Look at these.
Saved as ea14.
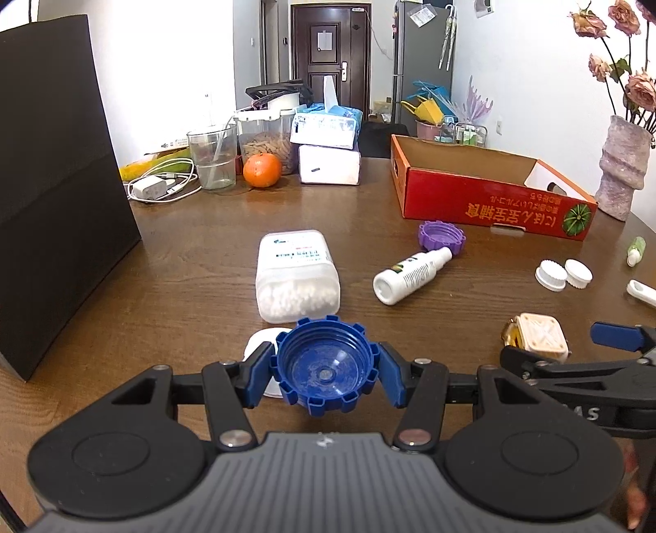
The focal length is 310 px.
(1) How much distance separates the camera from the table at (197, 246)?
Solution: 33.8 centimetres or so.
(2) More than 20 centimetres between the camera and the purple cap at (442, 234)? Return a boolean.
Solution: True
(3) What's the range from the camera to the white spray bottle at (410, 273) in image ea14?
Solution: Its depth is about 25.2 centimetres.
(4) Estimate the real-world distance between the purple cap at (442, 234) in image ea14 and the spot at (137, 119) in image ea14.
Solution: roughly 319.3 centimetres
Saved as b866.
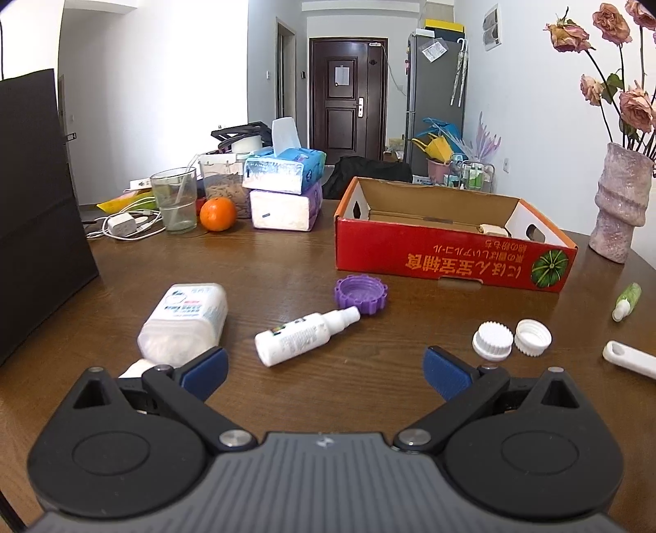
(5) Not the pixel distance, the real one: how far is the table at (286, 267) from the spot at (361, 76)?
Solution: ~445.4 centimetres
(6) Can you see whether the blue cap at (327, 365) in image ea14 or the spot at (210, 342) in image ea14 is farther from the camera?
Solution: That would be the spot at (210, 342) in image ea14.
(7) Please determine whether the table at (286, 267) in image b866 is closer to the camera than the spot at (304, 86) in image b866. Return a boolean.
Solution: True
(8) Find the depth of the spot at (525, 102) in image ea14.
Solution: Depth: 119.3 centimetres.
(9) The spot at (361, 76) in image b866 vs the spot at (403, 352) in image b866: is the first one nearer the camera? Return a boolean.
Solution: False
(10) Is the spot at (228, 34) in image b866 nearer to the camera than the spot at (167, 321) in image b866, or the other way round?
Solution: Going with the spot at (167, 321) in image b866.
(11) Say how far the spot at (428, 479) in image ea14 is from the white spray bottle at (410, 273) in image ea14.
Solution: roughly 21.6 centimetres
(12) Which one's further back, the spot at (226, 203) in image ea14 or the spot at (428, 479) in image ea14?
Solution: The spot at (226, 203) in image ea14 is further.
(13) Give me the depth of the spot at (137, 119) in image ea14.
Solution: Estimated at 232.7 centimetres.
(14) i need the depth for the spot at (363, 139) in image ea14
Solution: Its depth is about 163.6 centimetres.
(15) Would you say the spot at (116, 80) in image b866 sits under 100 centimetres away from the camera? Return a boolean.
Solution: False
